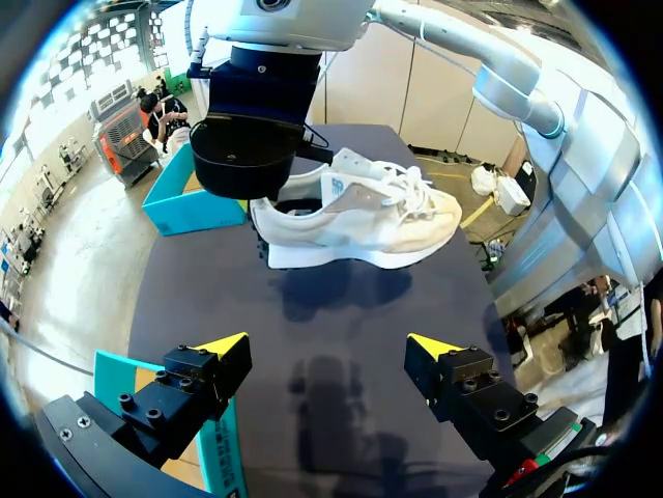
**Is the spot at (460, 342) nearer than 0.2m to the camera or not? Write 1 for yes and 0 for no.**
0

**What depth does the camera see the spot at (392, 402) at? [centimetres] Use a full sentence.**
The distance between the lens and the spot at (392, 402) is 33.9cm.

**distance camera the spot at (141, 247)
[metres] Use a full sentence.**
The distance between the lens and the spot at (141, 247) is 1.493m.

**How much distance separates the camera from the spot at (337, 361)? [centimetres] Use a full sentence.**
The spot at (337, 361) appears at a camera distance of 38.8cm.

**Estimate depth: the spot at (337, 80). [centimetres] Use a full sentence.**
The distance between the lens and the spot at (337, 80) is 165.2cm.

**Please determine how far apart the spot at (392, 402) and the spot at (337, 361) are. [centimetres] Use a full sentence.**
The spot at (392, 402) and the spot at (337, 361) are 13.9cm apart.

